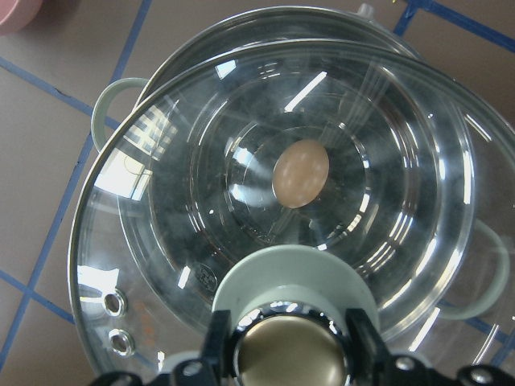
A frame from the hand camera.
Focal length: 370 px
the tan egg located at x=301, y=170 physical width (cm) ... 4.3
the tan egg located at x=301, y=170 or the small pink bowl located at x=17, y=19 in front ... tan egg
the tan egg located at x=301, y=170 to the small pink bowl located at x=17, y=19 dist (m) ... 0.322
